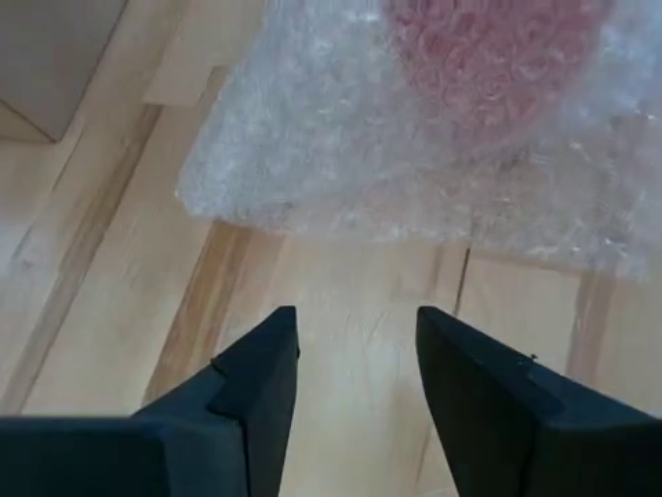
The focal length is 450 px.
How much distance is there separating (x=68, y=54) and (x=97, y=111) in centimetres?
3.9

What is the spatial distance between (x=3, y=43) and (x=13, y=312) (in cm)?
15.5

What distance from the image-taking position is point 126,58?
308mm

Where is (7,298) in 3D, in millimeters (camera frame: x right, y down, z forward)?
(-195, 30, 262)

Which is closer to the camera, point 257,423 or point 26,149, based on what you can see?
point 257,423

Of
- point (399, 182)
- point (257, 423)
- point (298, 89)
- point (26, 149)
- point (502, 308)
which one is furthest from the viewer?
point (26, 149)

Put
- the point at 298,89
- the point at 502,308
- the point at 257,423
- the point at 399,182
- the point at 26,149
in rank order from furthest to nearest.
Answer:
the point at 26,149, the point at 298,89, the point at 399,182, the point at 502,308, the point at 257,423

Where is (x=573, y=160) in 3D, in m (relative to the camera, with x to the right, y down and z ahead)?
(0.108, -0.039, 0.202)

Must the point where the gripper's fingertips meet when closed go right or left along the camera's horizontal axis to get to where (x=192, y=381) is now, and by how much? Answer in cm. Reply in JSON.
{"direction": "left", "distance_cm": 2.8}

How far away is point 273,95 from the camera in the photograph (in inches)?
10.23

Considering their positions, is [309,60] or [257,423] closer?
[257,423]

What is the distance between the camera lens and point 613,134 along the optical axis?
0.201 meters

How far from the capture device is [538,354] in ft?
0.588

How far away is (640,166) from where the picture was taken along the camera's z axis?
19.3 centimetres

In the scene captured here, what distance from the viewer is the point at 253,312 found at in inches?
8.53

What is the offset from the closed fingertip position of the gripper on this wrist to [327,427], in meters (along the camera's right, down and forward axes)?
(-0.009, 0.056, 0.080)

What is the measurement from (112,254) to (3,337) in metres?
0.081

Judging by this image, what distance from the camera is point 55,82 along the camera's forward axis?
0.284 meters

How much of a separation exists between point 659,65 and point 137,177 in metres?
0.277

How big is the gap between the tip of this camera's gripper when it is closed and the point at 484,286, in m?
0.102

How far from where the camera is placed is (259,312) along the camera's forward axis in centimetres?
21.6

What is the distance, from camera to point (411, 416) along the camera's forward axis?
0.600ft

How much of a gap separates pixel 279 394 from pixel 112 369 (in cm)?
18.5

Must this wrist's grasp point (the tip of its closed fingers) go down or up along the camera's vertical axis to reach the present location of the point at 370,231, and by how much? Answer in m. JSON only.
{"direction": "up", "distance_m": 0.029}

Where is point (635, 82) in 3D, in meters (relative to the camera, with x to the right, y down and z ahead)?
(0.139, -0.076, 0.207)

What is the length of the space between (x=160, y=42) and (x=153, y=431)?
1.078 feet

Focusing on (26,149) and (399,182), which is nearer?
(399,182)
